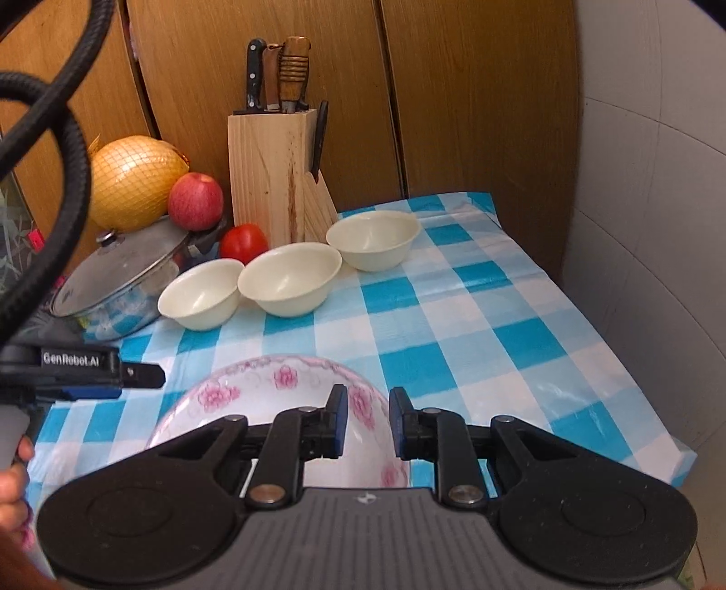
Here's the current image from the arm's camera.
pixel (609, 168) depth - 46.4cm.
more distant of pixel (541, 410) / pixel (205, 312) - Pixel (205, 312).
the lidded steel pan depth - 33.8cm.
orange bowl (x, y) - No orange bowl in this image.
